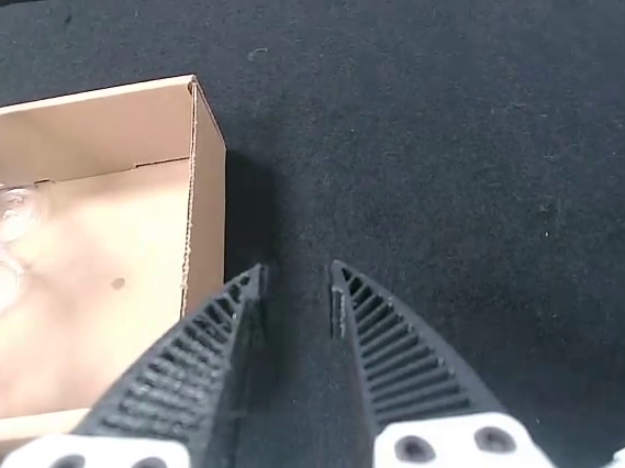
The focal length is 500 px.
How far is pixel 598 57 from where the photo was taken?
0.954ft

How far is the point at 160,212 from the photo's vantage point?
281 mm

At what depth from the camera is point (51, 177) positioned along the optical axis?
0.300 metres

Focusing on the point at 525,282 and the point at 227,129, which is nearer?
the point at 525,282

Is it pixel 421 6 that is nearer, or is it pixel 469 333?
pixel 469 333

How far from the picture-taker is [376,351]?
104 millimetres

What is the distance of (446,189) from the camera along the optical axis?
261mm

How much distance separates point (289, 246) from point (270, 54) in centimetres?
14.4

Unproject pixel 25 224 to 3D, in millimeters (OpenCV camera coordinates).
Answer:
(-166, -6, 291)

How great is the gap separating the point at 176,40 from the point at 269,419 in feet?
0.886

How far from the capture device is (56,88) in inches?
14.00

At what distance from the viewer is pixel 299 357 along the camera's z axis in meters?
0.230

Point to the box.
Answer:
[207,190]

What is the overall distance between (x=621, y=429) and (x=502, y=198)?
11.4cm

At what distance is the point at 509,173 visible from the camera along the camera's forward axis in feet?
0.860

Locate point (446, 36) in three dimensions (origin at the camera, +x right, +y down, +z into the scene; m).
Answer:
(0.085, -0.126, 0.314)

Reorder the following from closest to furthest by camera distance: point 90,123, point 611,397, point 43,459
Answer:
point 43,459, point 611,397, point 90,123

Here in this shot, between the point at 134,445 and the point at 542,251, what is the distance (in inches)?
8.33
